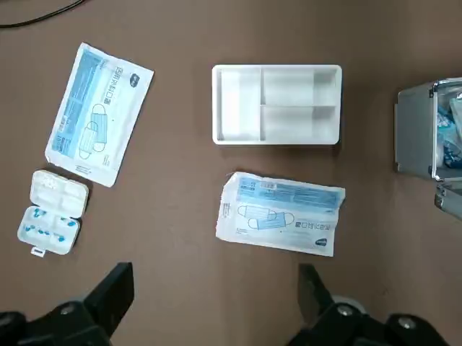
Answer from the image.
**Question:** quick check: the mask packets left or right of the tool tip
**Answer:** right

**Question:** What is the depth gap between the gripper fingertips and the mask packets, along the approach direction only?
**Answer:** 39.8cm

